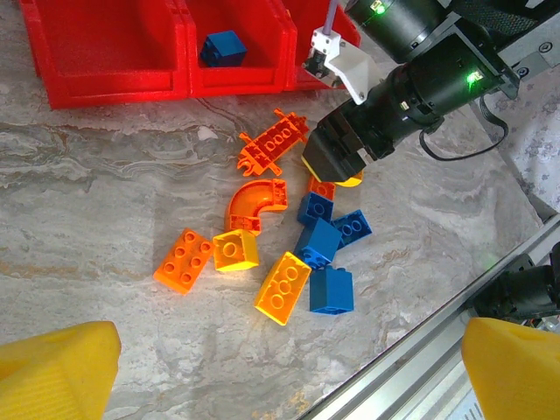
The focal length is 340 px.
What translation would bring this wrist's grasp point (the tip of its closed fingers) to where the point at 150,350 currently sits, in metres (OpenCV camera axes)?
(-0.107, 0.075, 0.176)

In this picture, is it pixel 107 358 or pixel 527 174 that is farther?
pixel 527 174

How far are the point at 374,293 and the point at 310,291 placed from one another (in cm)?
8.8

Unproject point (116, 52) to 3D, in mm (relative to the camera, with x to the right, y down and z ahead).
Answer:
(-175, -165, 356)

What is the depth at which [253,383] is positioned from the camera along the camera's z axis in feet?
0.968

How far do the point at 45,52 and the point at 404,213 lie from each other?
42.7 cm

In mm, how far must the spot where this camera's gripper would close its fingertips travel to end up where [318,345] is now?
265

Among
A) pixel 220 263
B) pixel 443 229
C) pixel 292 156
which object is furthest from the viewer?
pixel 443 229

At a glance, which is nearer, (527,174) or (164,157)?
(164,157)

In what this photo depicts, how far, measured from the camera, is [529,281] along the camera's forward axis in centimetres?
45.3

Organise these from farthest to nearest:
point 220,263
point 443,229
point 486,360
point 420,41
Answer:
point 443,229, point 220,263, point 420,41, point 486,360

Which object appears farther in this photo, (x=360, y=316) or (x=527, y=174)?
(x=527, y=174)

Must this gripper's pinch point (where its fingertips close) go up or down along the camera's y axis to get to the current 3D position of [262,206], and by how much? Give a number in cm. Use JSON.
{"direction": "up", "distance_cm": 3.9}

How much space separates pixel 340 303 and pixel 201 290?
5.19 inches

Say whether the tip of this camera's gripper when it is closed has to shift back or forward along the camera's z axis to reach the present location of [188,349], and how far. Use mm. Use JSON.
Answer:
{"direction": "forward", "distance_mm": 189}

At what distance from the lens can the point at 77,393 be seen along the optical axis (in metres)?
0.077

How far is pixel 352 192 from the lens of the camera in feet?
1.448

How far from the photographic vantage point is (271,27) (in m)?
0.388

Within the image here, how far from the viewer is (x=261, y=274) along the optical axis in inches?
13.33

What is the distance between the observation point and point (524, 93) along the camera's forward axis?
2.261 ft

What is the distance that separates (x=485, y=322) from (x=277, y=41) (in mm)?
377

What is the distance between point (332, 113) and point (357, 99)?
0.087 ft

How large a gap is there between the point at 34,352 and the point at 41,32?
0.906 feet

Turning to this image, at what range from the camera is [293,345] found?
32.6 cm

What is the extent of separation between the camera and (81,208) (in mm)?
286

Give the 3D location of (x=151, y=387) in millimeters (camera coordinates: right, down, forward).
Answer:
(-101, 135, 260)

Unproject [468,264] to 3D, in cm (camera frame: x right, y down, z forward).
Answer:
(26.7, 7.8, 49.4)
